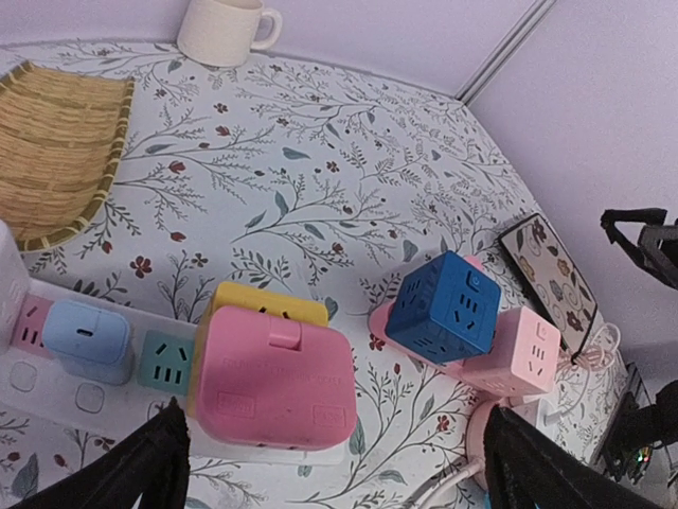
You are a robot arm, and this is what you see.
What's the depth to the blue cube plug at 443,315?
[A] 391 mm [B] 227 mm
[B] 227 mm
How far must I push the gripper forward so the fingertips line up with the pink plastic socket block at 27,338?
[A] 49 mm [B] 68 mm
[A] 49 mm
Which way should I jog the tool to line it up with the pink plastic socket block at 27,338, left or right?
[A] right [B] left
[B] left
